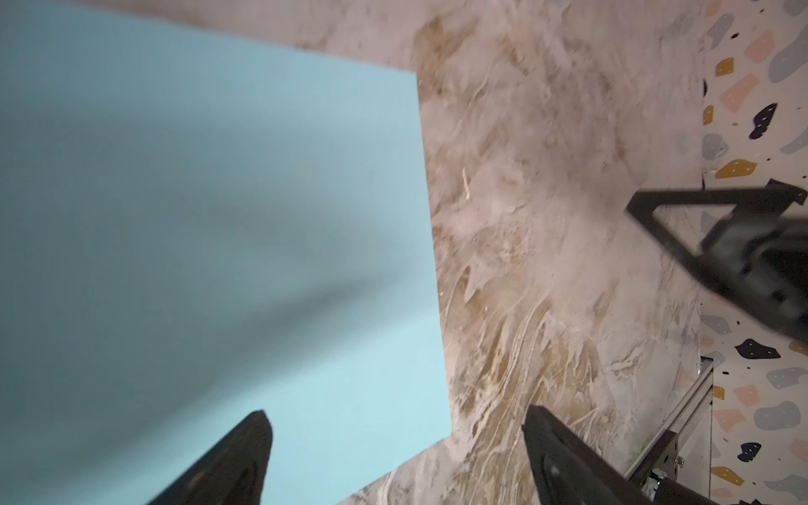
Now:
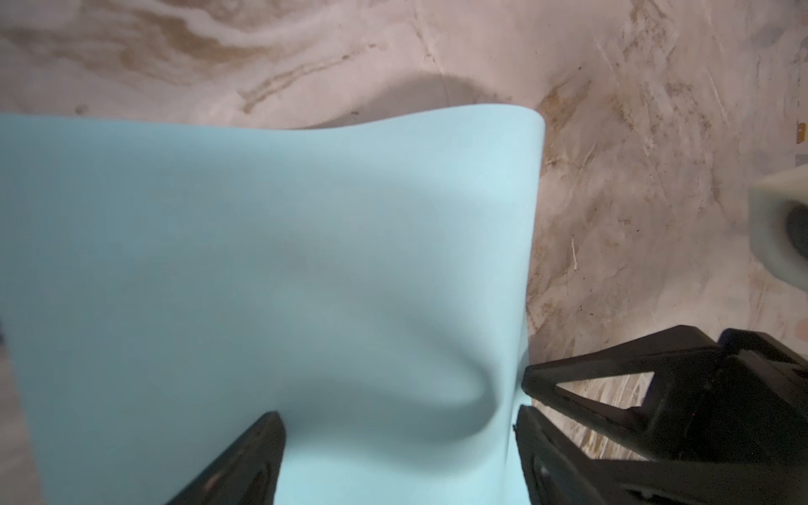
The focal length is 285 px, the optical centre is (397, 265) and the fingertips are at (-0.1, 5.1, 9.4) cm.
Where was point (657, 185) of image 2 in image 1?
[557, 133]
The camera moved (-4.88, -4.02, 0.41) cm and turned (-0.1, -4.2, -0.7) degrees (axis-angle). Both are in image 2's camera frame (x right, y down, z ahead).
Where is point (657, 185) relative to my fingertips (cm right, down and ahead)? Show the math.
Same point in image 1: (557, 133)
Lens distortion: small
Corrected for the turn = (557, 133) rotated by (0.1, 4.2, 0.7) degrees = (588, 128)
Parallax in x = 588 − 657 = -69 px
Pixels from centre = 588 − 397 = 191 px
Depth = (focal length × move right − pixels from centre × move ahead) / parallax = (285 × (-4.88) − 191 × 0.41) / (-69) = (-1390.8 − 78.31) / (-69) = -1469.11 / (-69) = 21.3 cm
Right of the camera ≈ 19.5 cm
Down from the camera ≈ -5.7 cm
From the fingertips = (right, down, depth) − fingertips = (19.5, -5.7, 21.3) − (-0.1, 5.1, 9.4) = (19.6, -10.8, 11.9) cm
Between the fingers? no
